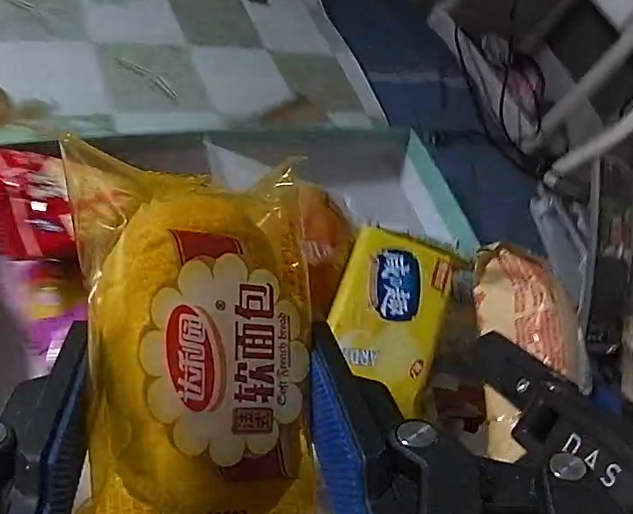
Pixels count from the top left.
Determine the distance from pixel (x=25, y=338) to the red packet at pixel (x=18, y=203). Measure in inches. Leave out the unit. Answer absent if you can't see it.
2.1
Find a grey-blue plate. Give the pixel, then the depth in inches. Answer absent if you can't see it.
absent
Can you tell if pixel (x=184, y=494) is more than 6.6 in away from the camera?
no
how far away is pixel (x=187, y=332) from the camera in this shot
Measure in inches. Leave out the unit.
3.8
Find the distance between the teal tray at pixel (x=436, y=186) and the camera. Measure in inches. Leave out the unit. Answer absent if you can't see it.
14.3
